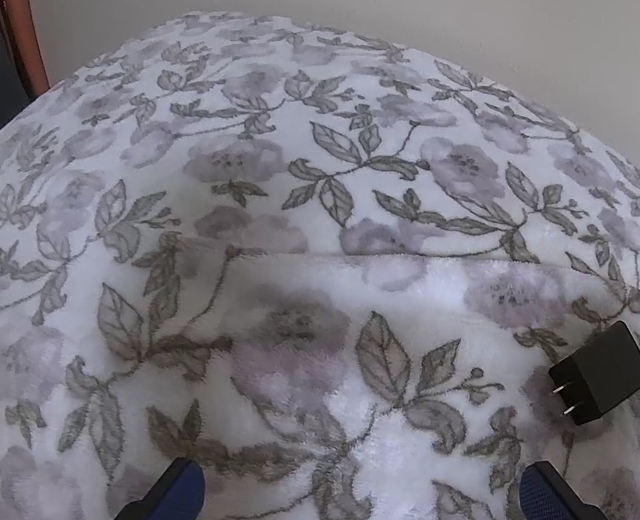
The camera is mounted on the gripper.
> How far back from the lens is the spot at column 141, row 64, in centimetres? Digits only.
38.3
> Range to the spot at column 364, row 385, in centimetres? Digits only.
17.0
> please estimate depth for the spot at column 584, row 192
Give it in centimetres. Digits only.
27.0
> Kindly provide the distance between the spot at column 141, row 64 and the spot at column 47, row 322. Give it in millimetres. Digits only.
341
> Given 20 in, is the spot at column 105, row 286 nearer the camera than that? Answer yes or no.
yes
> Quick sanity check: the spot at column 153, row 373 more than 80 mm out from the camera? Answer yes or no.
yes
